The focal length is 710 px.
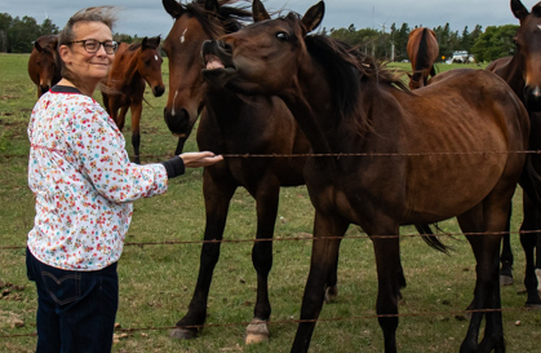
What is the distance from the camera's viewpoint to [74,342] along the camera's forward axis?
294cm

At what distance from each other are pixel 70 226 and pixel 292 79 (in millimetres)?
1559

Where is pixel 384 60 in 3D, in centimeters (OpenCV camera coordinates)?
(78, -80, 484)

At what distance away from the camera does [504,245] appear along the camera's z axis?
7013 mm

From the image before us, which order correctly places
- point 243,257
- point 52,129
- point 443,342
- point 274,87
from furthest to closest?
point 243,257
point 443,342
point 274,87
point 52,129

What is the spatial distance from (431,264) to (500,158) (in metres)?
2.80

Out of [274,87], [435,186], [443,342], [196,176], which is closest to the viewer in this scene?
[274,87]

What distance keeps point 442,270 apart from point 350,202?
3.48m

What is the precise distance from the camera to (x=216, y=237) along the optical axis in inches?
217

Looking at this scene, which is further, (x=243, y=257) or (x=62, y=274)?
(x=243, y=257)

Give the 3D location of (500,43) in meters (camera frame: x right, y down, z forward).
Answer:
(14.35, -8.32, 43.64)

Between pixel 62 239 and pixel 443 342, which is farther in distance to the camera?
pixel 443 342

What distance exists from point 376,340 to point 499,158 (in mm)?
1630

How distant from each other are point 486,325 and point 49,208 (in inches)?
132

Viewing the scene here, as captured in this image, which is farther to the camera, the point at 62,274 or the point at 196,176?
the point at 196,176

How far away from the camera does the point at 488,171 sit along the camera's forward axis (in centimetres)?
477

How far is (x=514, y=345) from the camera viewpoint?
5.29 m

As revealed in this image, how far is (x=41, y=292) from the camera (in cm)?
300

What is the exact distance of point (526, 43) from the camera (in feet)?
17.7

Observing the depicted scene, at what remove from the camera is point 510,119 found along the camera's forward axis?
5.17m

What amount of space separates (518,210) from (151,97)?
14489 millimetres

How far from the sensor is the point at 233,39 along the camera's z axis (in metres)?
3.60

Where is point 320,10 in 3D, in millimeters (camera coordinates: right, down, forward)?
(303, -996, 4216)
